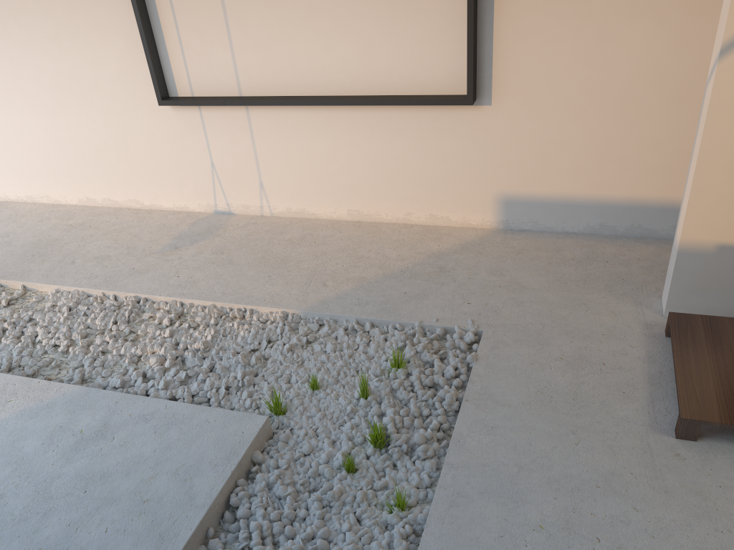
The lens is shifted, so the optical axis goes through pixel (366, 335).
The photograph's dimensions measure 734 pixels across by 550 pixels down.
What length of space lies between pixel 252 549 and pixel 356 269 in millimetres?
1858

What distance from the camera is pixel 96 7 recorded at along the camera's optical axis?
380 centimetres

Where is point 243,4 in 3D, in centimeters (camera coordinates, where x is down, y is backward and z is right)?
(-183, -350, -68)

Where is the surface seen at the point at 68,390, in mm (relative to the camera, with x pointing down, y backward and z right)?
(242, -2733, -1289)

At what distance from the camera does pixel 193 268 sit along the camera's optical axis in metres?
3.71

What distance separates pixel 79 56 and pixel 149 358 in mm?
2287

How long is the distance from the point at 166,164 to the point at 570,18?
266 cm

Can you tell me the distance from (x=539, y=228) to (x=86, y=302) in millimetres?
2644

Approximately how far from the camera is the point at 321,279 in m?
3.47

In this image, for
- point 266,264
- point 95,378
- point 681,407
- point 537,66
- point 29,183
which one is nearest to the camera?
point 681,407

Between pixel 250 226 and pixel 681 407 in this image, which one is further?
pixel 250 226

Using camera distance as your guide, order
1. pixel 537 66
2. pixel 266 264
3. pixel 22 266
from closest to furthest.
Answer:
1. pixel 537 66
2. pixel 266 264
3. pixel 22 266

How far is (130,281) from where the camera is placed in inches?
144

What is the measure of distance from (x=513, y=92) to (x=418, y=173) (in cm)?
70

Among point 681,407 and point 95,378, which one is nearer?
point 681,407

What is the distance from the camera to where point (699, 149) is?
2.47m

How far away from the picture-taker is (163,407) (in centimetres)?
258

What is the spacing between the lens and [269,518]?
7.05ft

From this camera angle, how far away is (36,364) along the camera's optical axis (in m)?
3.07

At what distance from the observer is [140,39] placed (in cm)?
383

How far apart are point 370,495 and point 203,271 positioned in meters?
1.99

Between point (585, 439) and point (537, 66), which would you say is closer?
point (585, 439)

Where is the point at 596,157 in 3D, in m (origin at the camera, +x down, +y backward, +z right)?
(-0.95, -3.39, 1.23)
